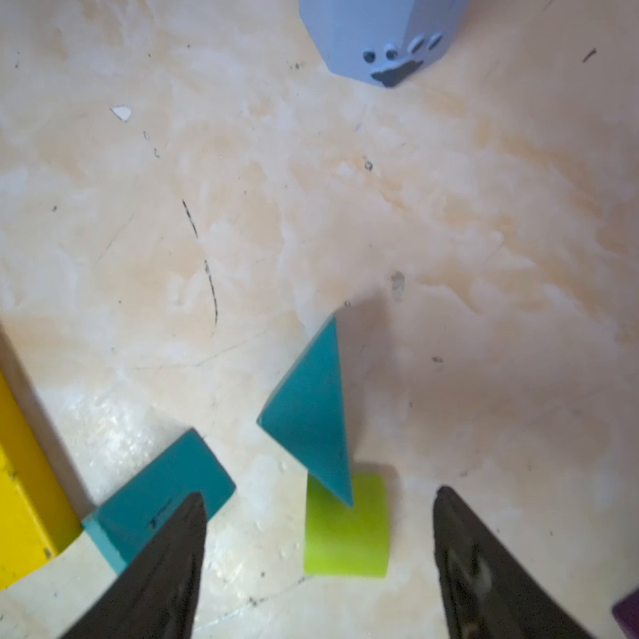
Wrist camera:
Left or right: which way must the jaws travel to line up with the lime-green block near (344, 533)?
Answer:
My answer: right.
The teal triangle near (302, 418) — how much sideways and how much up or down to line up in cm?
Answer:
Shift 0.4 centimetres to the left and 1.0 centimetres up.
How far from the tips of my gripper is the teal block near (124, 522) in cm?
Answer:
Looks like 6.9 centimetres.
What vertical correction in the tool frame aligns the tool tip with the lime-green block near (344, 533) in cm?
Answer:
About 3.2 centimetres down.
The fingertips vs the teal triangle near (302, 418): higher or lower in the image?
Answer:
In the image, the fingertips appear lower than the teal triangle near (302, 418).
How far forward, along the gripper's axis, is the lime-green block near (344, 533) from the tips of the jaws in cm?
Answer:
Close to 1.8 centimetres.
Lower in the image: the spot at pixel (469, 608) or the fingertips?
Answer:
The spot at pixel (469, 608) is lower in the image.
